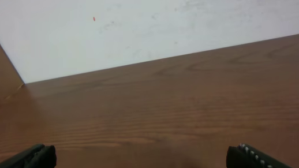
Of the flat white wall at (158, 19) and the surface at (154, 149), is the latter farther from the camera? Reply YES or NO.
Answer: NO.
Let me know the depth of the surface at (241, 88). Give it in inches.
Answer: 15.9
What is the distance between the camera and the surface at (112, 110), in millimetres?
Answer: 435
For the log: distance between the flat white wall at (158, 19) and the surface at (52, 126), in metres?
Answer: 0.412
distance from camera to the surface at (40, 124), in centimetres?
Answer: 44.8
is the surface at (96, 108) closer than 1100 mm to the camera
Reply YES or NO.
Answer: YES.
